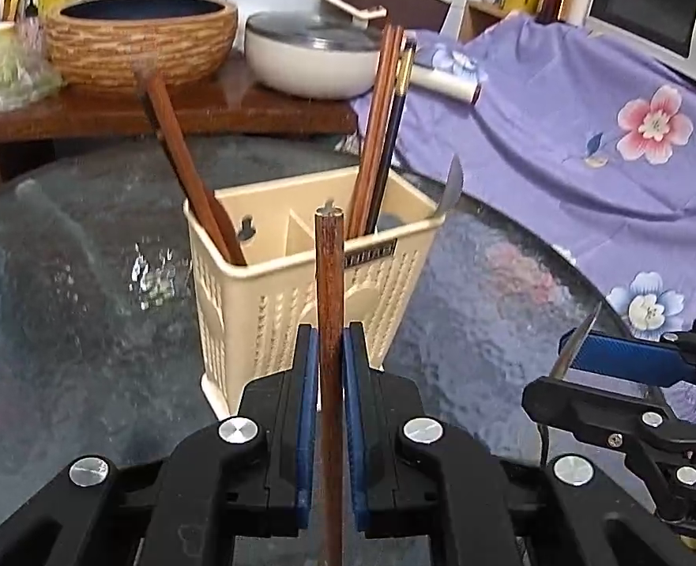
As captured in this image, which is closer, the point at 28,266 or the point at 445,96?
the point at 28,266

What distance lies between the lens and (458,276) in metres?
0.514

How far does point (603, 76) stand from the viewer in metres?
0.858

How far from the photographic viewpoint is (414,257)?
29.8 centimetres

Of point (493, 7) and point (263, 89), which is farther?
point (493, 7)

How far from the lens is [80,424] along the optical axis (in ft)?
0.984

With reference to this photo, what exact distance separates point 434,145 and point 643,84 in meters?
0.461

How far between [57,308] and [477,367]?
14.76 inches

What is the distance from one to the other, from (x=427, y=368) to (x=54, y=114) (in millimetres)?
701

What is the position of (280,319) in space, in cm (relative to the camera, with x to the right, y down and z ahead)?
(-3.6, 2.0, 25.9)

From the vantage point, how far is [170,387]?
34.4 cm

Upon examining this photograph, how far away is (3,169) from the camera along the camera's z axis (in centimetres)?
69.6

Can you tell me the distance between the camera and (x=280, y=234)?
310 millimetres

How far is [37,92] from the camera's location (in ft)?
2.230

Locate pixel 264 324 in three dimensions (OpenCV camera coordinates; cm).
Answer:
(-4.4, 2.2, 25.4)

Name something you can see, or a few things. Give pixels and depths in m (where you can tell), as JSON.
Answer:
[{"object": "purple flowered cloth", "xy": [611, 171], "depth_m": 0.794}, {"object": "woven basin", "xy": [141, 40], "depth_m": 0.659}, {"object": "brown wooden chopstick", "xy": [331, 313], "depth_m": 0.125}, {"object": "round glass table", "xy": [19, 313]}, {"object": "white pan", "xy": [311, 64], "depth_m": 0.778}, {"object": "cream plastic utensil holder", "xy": [287, 289], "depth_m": 0.247}]

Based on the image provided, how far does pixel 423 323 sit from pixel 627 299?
1.514 ft
